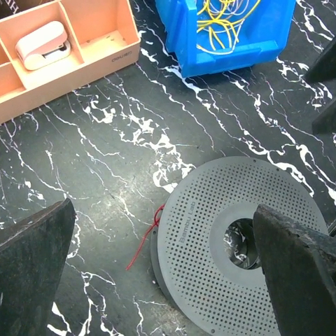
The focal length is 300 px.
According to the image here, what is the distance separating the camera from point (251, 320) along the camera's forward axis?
0.994 feet

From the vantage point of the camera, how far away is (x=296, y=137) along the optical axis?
457mm

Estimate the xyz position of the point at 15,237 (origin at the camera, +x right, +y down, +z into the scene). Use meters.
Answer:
(-0.048, 0.022, 0.095)

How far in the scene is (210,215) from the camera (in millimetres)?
328

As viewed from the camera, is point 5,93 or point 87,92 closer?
point 5,93

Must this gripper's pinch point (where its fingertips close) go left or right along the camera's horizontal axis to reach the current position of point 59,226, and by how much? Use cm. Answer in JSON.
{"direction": "left", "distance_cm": 4.3}

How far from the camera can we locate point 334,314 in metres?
0.076

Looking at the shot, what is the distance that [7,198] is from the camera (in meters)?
0.361

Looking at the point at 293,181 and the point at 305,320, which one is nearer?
the point at 305,320

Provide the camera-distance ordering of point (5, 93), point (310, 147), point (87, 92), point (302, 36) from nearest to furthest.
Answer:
point (5, 93) < point (87, 92) < point (310, 147) < point (302, 36)

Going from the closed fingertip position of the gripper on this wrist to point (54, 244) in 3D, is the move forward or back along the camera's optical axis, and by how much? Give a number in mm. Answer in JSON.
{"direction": "back", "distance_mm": 26}

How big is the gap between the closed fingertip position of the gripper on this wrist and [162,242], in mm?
172

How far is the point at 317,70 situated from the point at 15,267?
277mm

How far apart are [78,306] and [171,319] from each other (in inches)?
4.28

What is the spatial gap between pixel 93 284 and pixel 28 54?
285mm

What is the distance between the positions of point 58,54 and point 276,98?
0.324 meters

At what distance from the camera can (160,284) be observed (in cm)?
35.6

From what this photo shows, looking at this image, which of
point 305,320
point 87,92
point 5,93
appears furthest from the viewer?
point 87,92

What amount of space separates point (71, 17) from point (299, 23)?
0.385 m

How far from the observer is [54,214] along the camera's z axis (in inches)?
4.91

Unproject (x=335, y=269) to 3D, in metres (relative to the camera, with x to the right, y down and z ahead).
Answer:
(0.043, 0.026, 0.076)

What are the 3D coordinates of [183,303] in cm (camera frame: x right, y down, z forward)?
(1.5, 13.4, 29.7)

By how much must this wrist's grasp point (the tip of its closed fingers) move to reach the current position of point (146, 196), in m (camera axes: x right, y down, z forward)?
(-0.024, 0.017, 0.242)

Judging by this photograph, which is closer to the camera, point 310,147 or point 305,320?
point 305,320

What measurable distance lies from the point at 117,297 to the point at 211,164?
0.190 meters

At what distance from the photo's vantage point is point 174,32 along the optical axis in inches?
16.32

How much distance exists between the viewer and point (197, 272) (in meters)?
0.308
